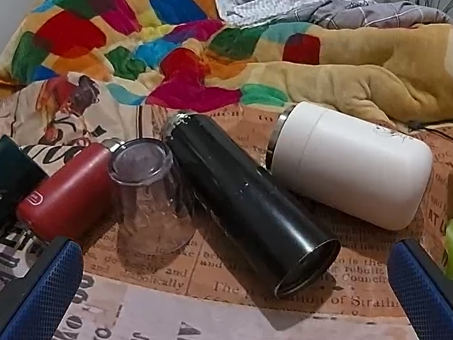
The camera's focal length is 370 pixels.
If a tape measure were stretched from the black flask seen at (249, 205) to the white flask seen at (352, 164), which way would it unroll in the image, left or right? right
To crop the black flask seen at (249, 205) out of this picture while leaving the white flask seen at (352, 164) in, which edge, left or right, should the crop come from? left
